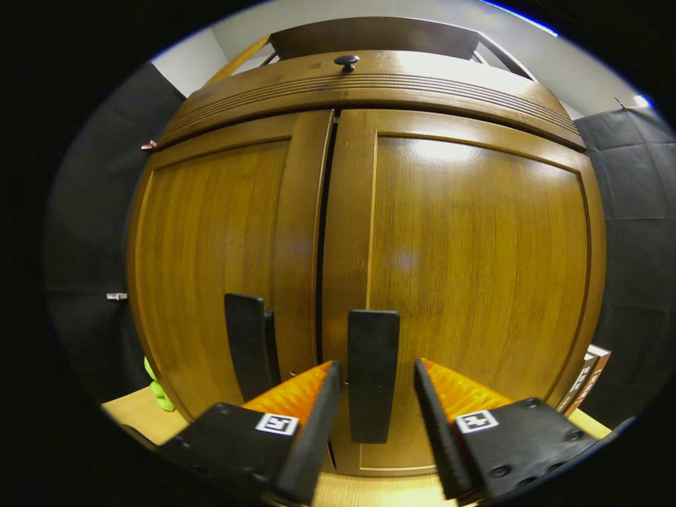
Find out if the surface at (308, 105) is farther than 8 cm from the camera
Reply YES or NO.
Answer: YES
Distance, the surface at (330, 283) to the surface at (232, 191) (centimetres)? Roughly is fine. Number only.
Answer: 13
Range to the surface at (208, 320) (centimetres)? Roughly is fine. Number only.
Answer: 18
